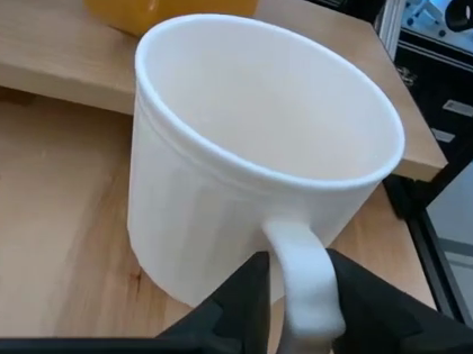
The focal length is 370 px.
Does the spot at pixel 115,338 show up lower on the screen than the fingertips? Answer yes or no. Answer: Yes
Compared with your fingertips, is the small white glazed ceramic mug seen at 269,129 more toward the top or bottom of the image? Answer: Top
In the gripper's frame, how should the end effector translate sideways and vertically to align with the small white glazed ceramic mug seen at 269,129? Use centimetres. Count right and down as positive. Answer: (-0.6, -3.1)
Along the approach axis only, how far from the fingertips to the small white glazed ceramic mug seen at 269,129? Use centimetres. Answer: 6.3
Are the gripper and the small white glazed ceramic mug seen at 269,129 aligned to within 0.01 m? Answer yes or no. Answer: No
